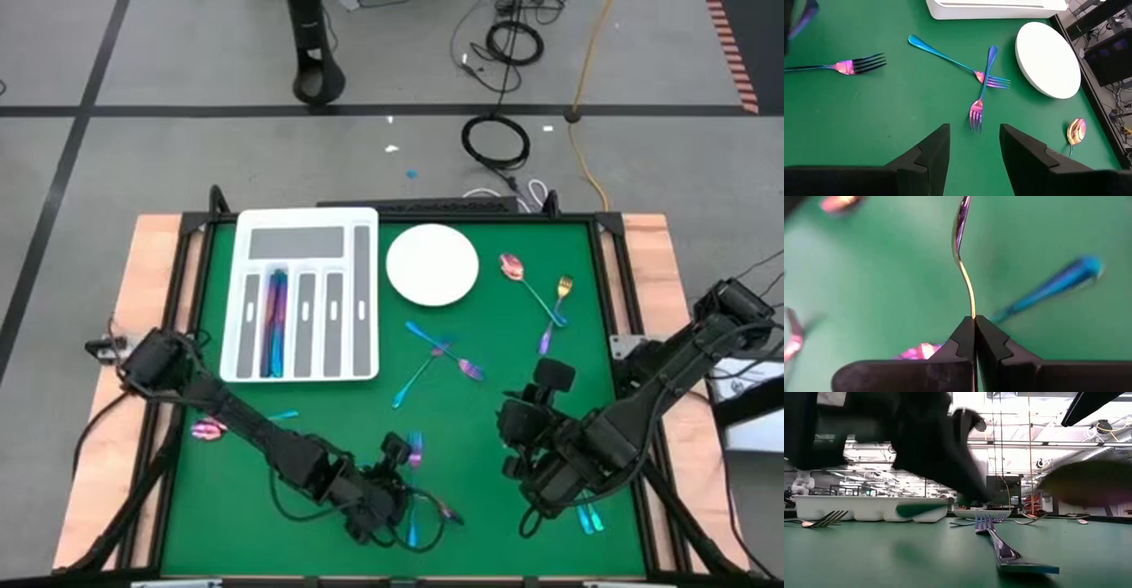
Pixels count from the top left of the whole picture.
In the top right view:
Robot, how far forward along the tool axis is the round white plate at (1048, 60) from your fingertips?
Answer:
34.2 cm
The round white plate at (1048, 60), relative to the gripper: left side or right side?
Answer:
Right
